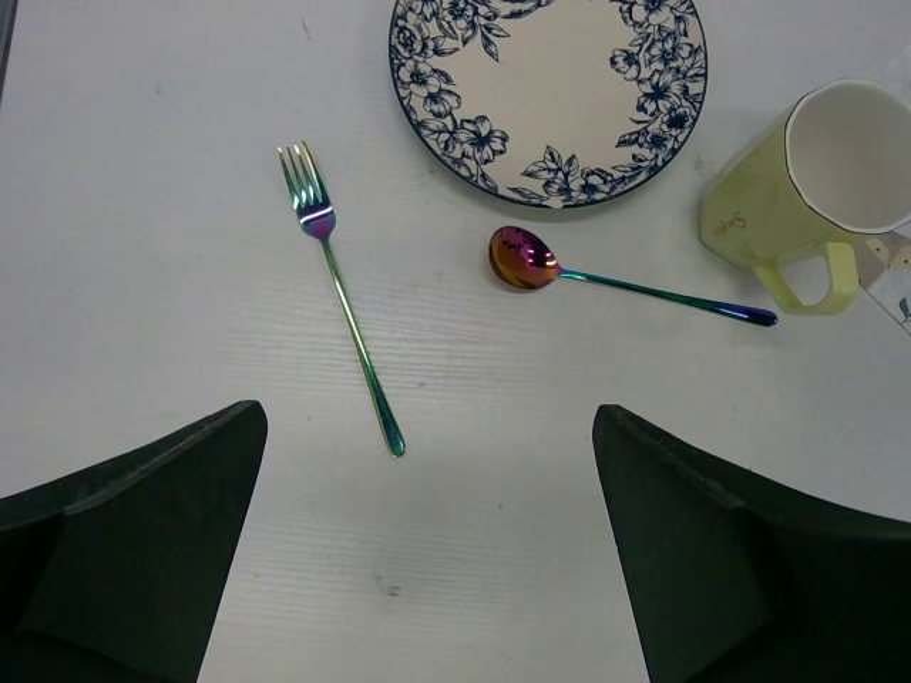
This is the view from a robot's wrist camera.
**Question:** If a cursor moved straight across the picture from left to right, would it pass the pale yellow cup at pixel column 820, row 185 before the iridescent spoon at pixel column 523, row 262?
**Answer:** no

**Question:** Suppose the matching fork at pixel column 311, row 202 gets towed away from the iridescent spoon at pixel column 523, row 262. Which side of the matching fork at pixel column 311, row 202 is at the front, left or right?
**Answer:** left

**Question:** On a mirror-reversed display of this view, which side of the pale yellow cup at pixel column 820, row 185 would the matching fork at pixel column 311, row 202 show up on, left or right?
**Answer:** right

